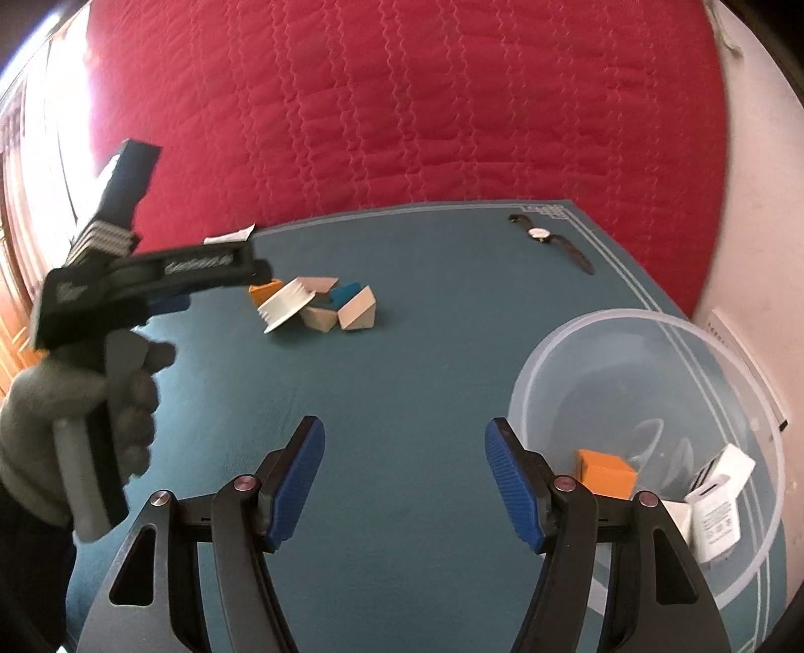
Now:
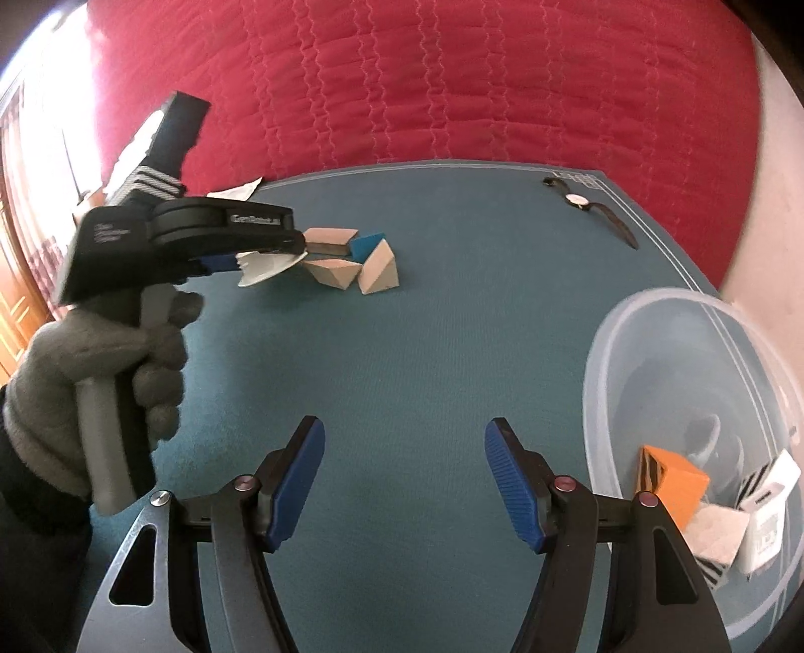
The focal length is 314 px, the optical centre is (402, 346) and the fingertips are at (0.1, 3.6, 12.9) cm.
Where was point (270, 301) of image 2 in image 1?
[262, 346]
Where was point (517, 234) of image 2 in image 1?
[479, 274]
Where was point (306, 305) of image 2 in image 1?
[294, 348]
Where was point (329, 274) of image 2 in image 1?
[314, 319]
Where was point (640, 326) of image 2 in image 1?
[583, 343]
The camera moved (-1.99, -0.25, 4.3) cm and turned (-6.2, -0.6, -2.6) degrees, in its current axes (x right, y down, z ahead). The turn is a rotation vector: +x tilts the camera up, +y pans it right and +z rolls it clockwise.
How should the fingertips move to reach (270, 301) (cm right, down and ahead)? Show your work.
In image 1: (262, 346)
Lens distortion: small
Corrected for the turn = (262, 346) rotated by (6.2, 0.6, 2.6) degrees = (266, 306)
Disparity in y = 306 - 301 = 5 px, too small to triangulate
Depth by eye: about 24.6 cm
Right of the camera: about -11.1 cm
Down from the camera: about -3.7 cm
From the fingertips = (right, down, depth) - fingertips = (-11.1, -3.7, 24.6) - (0.1, 3.6, 12.9) = (-11.2, -7.3, 11.7) cm
Between the fingers? no
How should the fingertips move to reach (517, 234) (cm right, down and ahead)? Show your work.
In image 1: (479, 274)
Lens distortion: too large to triangulate
Depth by eye: about 27.5 cm
Right of the camera: about 11.1 cm
Down from the camera: about -10.8 cm
From the fingertips = (right, down, depth) - fingertips = (11.1, -10.8, 27.5) - (0.1, 3.6, 12.9) = (11.0, -14.4, 14.6) cm
Between the fingers? no
